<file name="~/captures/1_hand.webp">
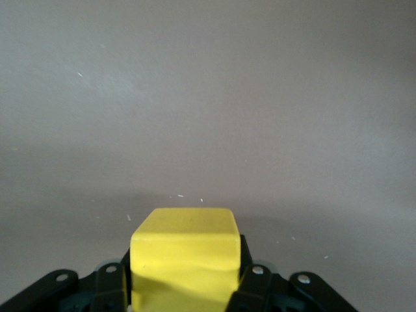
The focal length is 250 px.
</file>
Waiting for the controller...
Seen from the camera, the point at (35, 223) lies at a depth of 244 millimetres.
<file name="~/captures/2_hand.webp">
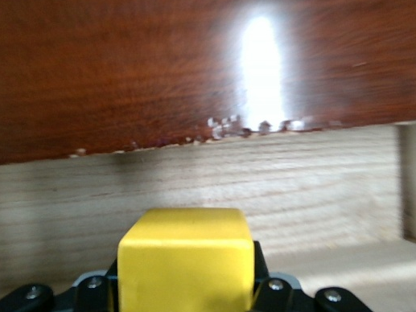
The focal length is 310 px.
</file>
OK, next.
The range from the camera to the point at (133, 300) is 117 millimetres.
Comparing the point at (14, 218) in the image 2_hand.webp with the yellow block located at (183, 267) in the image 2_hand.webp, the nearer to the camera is the yellow block located at (183, 267) in the image 2_hand.webp.
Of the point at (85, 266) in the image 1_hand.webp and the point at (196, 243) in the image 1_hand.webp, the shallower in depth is the point at (196, 243) in the image 1_hand.webp.
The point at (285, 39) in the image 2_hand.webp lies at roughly 132 millimetres from the camera.
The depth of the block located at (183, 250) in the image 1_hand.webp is 112 millimetres.
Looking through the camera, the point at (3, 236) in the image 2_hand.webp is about 210 millimetres away.
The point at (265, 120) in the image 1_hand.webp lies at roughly 235 millimetres from the camera.
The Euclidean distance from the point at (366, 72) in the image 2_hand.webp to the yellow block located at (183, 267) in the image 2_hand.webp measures 114 millimetres.
